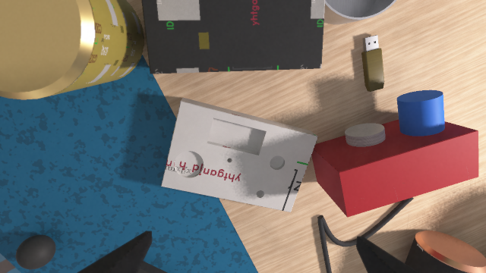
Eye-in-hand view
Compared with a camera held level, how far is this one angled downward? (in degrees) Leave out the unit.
73

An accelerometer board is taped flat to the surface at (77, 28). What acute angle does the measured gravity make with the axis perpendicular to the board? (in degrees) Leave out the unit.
2

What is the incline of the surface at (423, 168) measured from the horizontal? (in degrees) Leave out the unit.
0

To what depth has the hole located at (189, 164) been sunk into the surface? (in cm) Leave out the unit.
0.3

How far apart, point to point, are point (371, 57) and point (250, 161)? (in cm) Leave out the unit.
14.4

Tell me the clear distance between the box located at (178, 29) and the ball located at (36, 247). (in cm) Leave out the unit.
19.2

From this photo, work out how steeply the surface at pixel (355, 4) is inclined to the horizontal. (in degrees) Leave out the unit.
0

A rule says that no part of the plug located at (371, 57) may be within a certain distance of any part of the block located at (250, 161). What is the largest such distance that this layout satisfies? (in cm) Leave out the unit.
6.6

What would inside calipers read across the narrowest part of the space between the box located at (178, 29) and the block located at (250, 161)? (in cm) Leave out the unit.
2.4

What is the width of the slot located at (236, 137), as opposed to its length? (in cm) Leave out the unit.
2.3

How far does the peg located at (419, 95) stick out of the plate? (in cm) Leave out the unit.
3.0

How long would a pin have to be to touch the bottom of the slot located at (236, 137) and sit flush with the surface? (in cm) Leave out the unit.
0.7

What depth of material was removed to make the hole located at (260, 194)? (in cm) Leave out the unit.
0.5

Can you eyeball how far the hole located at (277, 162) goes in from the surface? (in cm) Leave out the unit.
0.4

